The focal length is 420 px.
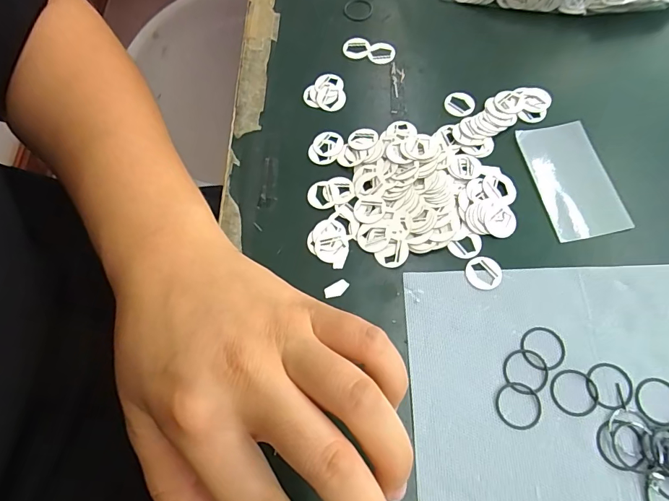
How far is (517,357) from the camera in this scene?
204 millimetres

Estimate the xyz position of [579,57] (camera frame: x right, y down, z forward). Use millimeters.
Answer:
(188, -148, 323)

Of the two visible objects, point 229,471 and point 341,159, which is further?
point 341,159

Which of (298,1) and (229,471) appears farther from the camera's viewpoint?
(298,1)

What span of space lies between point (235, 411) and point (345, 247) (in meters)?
0.11

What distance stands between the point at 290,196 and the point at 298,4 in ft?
0.51

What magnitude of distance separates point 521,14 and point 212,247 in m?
0.27

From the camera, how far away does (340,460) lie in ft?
0.43

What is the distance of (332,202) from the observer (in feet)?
0.79

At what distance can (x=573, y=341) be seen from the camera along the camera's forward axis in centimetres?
20.5

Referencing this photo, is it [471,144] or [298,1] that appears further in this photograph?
[298,1]

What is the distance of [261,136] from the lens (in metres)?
0.26

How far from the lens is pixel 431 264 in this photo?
0.22m

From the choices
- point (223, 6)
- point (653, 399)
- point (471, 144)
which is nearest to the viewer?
point (653, 399)

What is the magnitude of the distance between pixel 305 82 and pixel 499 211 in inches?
5.72

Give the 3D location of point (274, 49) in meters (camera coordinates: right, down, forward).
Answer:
(-0.040, -0.136, 0.286)

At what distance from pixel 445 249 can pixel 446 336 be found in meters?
0.05

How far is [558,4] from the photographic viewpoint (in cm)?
28.1

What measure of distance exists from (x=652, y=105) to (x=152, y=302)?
0.44m

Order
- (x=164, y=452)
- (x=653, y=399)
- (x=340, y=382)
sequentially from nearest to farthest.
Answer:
(x=340, y=382) → (x=164, y=452) → (x=653, y=399)

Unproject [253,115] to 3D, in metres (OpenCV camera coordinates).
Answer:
(-0.051, -0.086, 0.267)

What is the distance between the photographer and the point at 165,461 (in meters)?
0.16

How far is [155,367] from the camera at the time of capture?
15.2 centimetres
